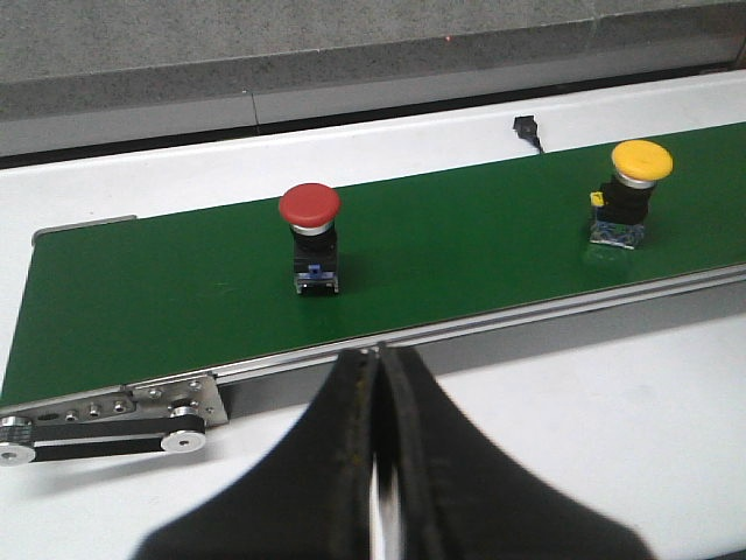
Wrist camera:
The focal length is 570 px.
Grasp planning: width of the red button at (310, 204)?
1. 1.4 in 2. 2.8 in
1
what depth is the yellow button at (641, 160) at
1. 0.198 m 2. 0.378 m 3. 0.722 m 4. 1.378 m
2
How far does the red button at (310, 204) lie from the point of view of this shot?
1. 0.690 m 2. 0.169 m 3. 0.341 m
3
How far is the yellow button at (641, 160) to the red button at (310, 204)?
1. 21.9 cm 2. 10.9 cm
1
